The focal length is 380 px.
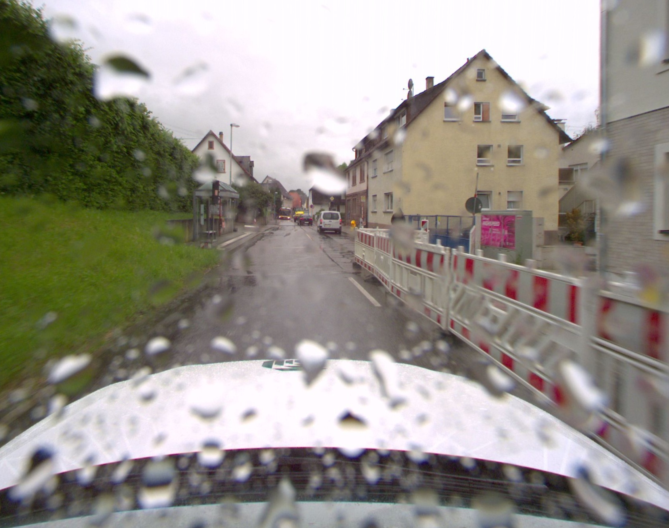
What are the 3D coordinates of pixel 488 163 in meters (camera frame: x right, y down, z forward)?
(9.57, -6.36, 25.09)

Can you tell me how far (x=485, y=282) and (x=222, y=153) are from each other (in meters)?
47.1

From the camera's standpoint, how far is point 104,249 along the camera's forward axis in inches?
292

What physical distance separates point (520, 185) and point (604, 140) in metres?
18.5

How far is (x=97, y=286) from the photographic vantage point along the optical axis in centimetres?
577

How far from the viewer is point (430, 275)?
531 cm

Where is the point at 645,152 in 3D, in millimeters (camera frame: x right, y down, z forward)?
(5524, -2025, 7463)

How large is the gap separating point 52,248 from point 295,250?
1050 centimetres

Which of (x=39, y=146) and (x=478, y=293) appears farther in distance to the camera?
(x=39, y=146)

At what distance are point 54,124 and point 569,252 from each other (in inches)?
571

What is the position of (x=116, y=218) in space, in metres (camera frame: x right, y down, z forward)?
(-6.33, -1.29, 10.36)

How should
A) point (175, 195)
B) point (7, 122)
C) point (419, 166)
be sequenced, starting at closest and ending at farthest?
point (7, 122) → point (175, 195) → point (419, 166)

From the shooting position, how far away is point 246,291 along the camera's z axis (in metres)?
7.71

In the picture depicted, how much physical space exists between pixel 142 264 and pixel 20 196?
333 centimetres

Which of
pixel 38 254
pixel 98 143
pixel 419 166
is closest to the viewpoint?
pixel 38 254

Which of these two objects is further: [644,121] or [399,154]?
[399,154]

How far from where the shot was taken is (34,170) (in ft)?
27.1

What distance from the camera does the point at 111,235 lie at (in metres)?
8.14

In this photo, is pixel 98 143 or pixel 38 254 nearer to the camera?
pixel 38 254

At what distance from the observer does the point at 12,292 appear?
432 centimetres

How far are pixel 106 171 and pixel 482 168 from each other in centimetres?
2162

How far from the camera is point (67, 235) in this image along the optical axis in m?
6.84

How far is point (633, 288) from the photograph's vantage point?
8.01m
